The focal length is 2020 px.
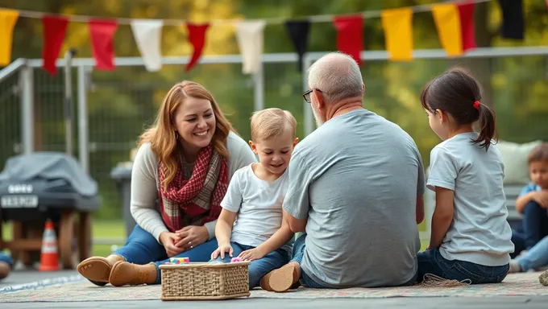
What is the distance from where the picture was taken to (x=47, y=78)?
2219 centimetres

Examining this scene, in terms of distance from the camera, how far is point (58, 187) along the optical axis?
17.9 metres

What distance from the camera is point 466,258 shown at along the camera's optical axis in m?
10.2

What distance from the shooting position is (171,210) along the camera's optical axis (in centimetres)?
1243

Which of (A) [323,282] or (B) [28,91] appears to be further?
(B) [28,91]

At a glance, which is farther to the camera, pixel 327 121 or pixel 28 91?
pixel 28 91

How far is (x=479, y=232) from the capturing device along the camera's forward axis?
10234mm

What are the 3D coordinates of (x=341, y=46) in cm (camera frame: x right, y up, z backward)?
(72, 116, -2172)

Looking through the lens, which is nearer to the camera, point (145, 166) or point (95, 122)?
point (145, 166)

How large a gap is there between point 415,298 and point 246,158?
3925mm

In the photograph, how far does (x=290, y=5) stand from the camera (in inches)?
1742

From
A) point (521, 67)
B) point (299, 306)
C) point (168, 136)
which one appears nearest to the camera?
point (299, 306)

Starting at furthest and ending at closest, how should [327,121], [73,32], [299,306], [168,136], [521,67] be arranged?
[73,32] > [521,67] > [168,136] > [327,121] > [299,306]

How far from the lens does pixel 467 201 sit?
1021 cm

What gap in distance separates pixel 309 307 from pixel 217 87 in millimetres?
13947

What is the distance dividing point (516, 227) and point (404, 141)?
25.1 ft

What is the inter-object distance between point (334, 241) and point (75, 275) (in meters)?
6.22

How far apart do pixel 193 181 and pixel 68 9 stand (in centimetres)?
4012

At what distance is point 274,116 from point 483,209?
1347 millimetres

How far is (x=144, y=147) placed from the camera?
12.7m

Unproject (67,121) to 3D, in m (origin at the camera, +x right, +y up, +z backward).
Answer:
(-2.24, 0.35, -21.92)

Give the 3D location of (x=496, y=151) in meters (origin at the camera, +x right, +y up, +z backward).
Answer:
(1.17, 0.01, -10.59)

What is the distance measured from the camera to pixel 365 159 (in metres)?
9.76
